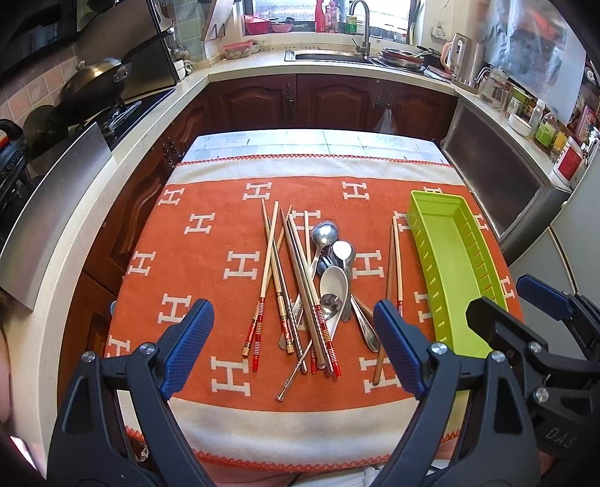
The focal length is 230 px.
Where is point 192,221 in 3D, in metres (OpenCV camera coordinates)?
(-0.173, -0.025, 0.365)

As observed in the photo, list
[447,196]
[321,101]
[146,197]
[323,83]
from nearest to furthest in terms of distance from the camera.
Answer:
[447,196] < [146,197] < [323,83] < [321,101]

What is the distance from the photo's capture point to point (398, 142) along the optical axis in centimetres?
52.7

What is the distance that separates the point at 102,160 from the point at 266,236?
378 mm

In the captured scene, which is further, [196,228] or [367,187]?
[367,187]

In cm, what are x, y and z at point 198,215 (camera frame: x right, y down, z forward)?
(-16.4, -3.4, 37.1)

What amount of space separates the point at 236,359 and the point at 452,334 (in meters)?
0.252

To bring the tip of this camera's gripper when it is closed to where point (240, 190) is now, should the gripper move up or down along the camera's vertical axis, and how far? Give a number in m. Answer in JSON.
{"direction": "up", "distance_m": 0.117}

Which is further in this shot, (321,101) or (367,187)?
(321,101)

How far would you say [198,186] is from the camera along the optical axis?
16.44 inches

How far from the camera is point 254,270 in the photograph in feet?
1.015

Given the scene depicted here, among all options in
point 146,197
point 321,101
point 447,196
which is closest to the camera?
point 447,196

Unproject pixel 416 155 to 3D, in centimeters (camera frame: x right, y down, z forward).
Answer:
(30.5, -20.1, 49.1)

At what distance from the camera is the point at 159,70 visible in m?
0.574

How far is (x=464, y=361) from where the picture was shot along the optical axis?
60 mm

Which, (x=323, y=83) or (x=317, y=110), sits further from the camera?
(x=317, y=110)

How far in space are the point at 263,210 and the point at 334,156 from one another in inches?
8.15

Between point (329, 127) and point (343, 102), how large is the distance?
0.439 ft

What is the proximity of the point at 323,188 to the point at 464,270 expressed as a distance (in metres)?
0.283

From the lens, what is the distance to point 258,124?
35.51 inches

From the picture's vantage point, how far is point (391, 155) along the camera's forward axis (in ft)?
1.580

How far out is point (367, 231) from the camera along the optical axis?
34.6cm

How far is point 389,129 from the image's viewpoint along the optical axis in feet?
2.900

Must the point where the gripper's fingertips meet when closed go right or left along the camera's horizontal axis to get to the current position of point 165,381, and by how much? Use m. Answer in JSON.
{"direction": "left", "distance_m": 0.045}

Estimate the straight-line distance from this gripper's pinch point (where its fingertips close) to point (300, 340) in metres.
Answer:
0.150

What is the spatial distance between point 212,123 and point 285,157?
0.589 m

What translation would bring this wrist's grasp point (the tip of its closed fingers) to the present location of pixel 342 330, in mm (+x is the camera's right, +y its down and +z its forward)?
(59, 79, 128)
